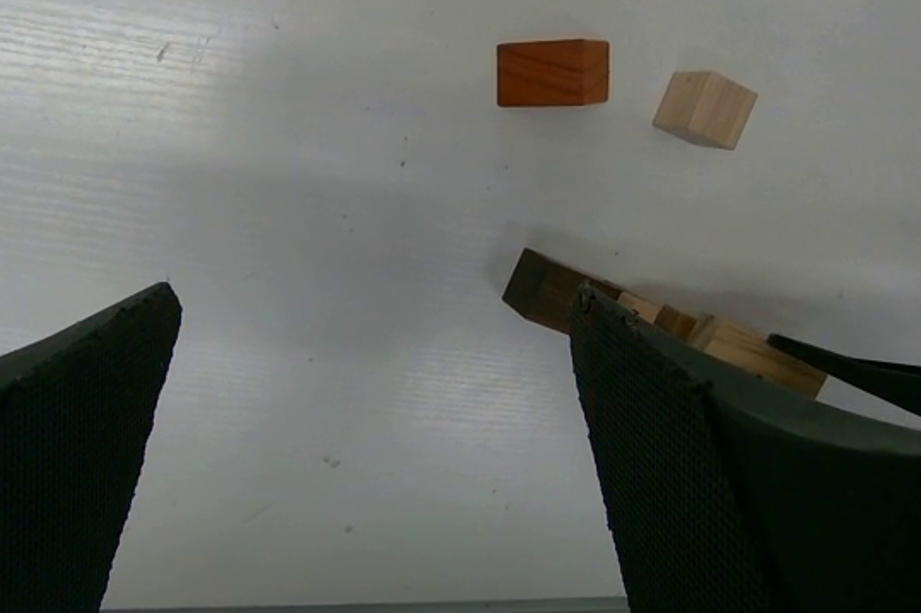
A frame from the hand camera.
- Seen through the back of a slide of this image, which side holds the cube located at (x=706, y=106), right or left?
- left
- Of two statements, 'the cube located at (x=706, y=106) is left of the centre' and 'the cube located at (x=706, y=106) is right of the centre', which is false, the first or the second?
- the first
